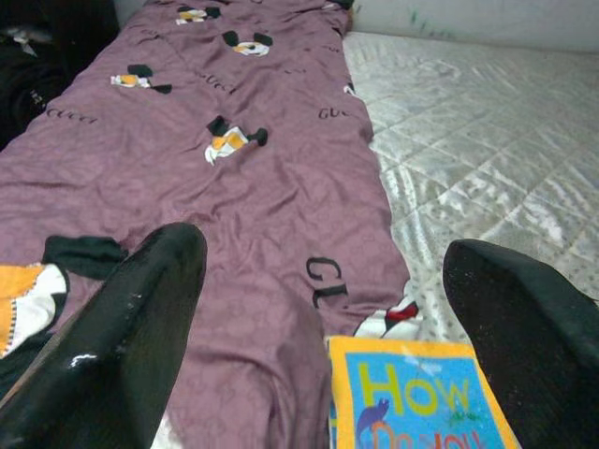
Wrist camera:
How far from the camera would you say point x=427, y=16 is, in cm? The camera is 120.7 cm from point x=427, y=16.
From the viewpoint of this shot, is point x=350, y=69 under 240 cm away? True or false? True.
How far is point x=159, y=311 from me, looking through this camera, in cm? Close to 6.9 cm.
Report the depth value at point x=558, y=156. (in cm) About 72.7 cm from the camera.
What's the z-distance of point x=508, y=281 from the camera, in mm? 74 mm or so.
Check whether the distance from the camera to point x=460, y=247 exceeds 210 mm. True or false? False.
